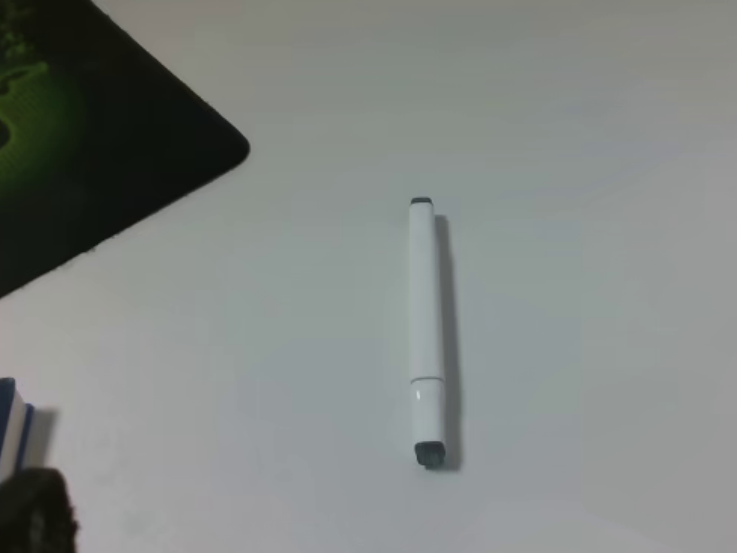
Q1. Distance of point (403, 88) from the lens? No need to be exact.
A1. Looks like 579 millimeters.

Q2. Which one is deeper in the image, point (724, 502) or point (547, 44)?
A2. I think point (547, 44).

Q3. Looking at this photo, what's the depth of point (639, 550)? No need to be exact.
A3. Point (639, 550) sits about 374 millimeters away.

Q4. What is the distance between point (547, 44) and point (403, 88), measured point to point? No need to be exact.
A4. Close to 101 millimeters.

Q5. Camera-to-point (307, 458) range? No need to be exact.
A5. Depth: 412 millimeters.

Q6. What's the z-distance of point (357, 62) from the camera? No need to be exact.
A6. Point (357, 62) sits about 599 millimeters away.

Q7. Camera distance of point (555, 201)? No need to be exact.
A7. Around 506 millimeters.

